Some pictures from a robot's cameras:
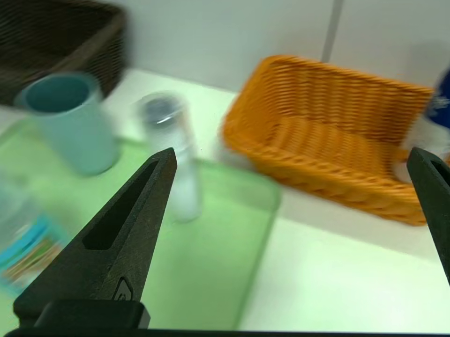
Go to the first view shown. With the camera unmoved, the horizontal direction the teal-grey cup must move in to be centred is right.
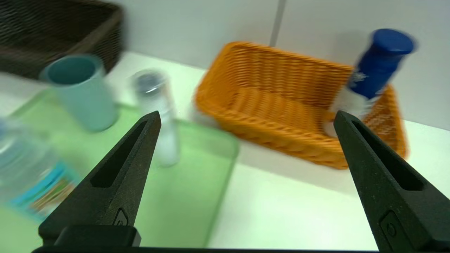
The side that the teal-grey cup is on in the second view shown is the left.
